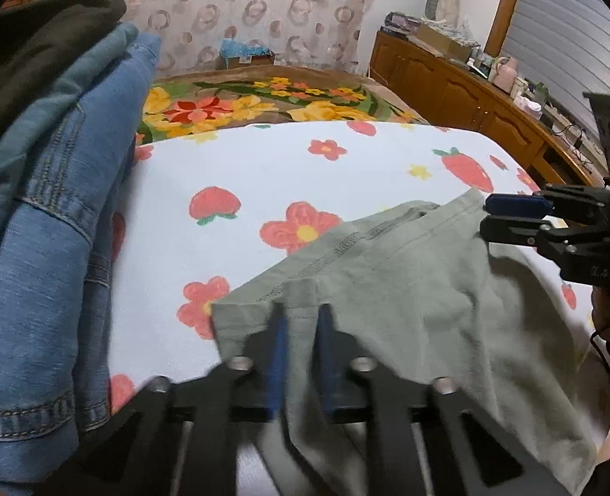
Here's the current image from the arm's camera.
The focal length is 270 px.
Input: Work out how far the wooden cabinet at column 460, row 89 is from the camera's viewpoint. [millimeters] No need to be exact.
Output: 1134 millimeters.
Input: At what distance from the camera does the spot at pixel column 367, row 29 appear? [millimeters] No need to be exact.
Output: 1466 millimeters.
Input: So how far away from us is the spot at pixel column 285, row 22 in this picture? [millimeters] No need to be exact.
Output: 1307 millimeters.
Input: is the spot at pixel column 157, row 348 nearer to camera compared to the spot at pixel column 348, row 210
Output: Yes.
